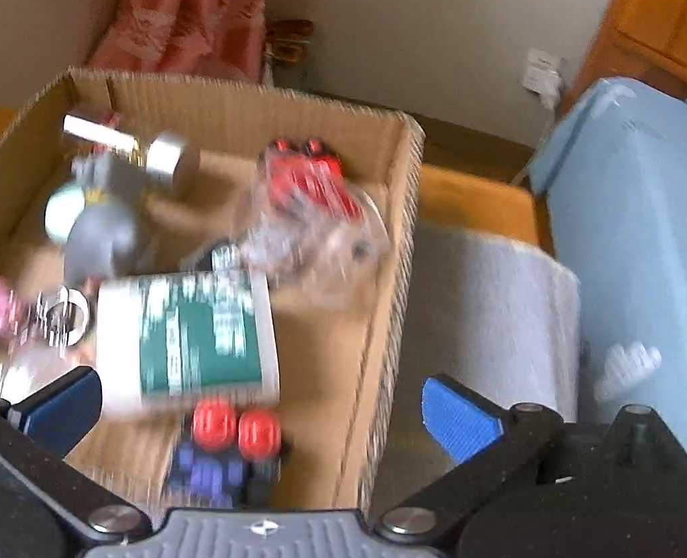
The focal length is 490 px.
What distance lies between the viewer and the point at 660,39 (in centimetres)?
71.1

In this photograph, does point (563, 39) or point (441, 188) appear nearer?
point (441, 188)

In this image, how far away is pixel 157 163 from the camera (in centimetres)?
28.3

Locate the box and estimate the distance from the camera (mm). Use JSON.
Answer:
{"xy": [388, 309], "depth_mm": 233}

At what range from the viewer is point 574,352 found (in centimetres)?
34.0

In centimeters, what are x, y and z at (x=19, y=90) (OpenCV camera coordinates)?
(-44.1, -26.4, 55.2)

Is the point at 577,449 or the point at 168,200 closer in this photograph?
the point at 577,449

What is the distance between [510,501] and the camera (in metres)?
0.062

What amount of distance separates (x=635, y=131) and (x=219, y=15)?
70.6 centimetres

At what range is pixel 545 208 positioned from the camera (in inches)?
38.10

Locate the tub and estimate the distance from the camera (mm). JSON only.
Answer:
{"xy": [194, 335], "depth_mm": 219}

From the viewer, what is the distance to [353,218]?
29.4 cm

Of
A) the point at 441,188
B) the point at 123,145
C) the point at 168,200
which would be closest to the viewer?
the point at 123,145

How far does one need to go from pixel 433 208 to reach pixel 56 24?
62.1cm

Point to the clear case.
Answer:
[315, 215]

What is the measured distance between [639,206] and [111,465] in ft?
2.392

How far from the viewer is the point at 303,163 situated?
1.022 feet

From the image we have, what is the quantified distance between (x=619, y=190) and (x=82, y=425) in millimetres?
807

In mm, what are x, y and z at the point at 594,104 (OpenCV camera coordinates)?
(486, -315, 819)

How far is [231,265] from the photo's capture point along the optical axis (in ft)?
0.915
